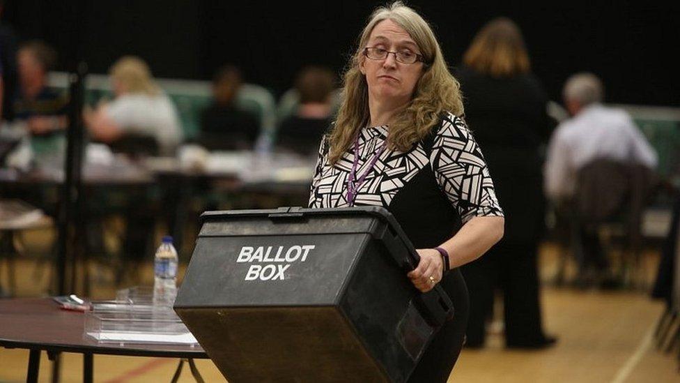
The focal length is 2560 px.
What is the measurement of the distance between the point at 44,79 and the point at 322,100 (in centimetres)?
259

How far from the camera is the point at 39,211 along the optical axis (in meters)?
15.9

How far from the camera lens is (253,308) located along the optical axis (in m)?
5.25

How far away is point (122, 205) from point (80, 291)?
3.36 metres

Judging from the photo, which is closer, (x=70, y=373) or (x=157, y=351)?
(x=157, y=351)

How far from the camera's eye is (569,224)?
20.9 metres

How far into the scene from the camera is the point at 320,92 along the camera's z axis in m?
23.4

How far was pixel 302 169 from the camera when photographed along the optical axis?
63.6ft

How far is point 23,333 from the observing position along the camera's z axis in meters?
6.38

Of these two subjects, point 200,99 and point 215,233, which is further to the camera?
point 200,99

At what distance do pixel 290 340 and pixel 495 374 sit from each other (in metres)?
7.54

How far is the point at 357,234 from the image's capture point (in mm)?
5297

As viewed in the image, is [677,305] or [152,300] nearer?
[152,300]

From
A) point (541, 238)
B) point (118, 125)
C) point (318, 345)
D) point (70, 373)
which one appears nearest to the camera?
point (318, 345)

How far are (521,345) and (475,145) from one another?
8434mm

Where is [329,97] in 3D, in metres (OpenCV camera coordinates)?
(-0.10, -0.86, 23.37)

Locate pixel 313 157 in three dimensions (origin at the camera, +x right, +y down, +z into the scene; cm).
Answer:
(-21, -28, 2087)

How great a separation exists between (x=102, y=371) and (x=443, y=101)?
6.28 m

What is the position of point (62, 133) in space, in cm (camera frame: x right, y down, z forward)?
(-241, -50, 2216)

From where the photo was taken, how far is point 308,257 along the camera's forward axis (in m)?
5.34

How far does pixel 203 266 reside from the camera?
557 centimetres

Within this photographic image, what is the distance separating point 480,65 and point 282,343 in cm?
867

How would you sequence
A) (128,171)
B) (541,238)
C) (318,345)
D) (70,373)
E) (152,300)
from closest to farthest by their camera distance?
(318,345), (152,300), (70,373), (541,238), (128,171)
